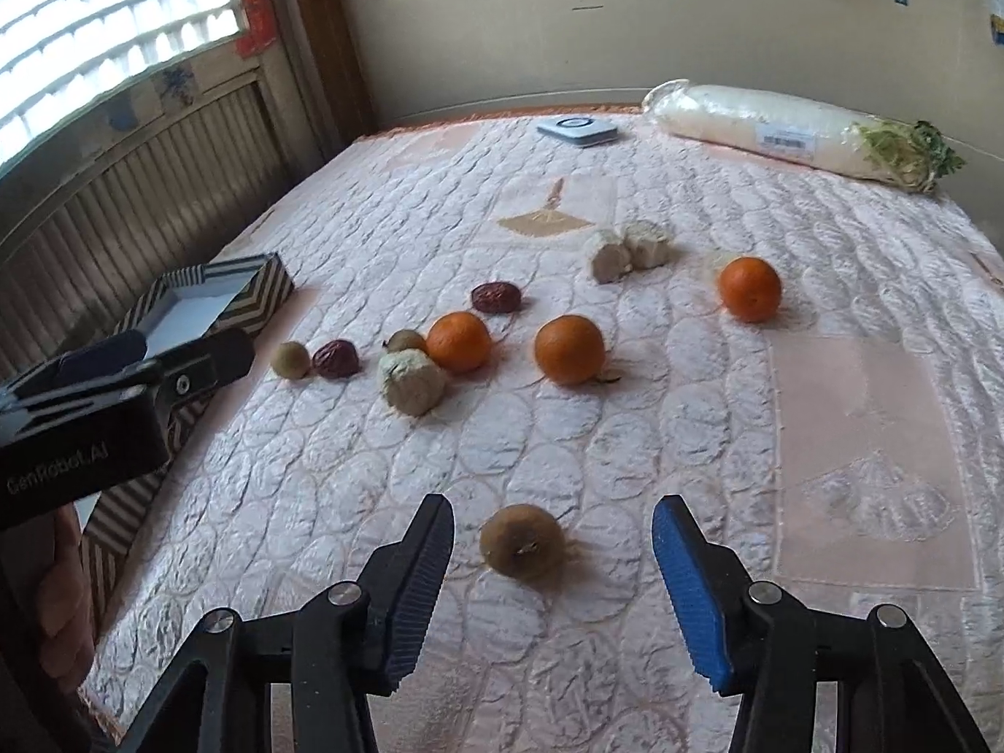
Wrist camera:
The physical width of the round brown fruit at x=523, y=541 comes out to 29mm.
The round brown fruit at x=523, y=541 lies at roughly 141mm from the camera.
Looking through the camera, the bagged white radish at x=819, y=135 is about 306mm away.
